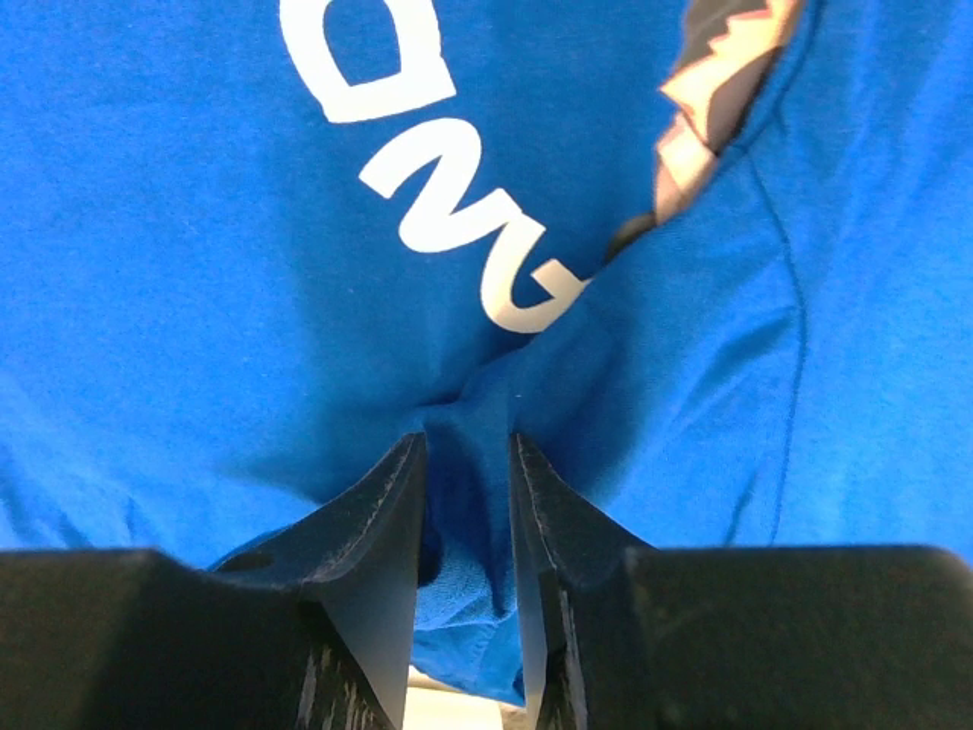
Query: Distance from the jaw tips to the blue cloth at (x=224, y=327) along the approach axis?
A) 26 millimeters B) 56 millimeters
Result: A) 26 millimeters
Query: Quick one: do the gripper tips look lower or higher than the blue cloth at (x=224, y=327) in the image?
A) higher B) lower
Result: B) lower
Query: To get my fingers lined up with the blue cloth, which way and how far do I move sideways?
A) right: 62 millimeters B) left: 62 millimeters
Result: B) left: 62 millimeters
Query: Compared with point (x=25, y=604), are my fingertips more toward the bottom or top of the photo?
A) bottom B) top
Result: B) top
